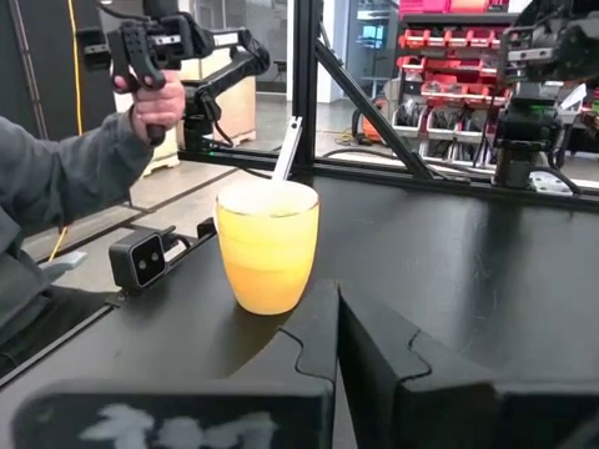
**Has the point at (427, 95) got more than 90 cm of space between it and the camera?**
yes

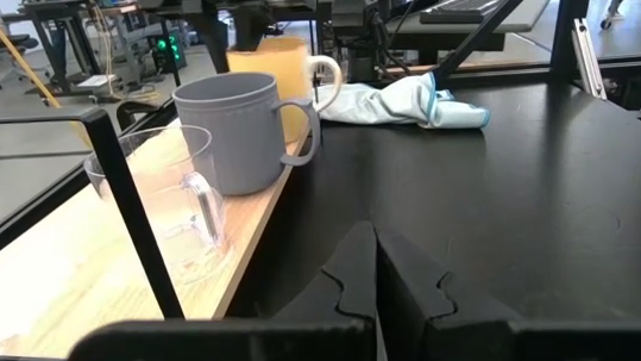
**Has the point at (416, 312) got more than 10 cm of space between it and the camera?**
no

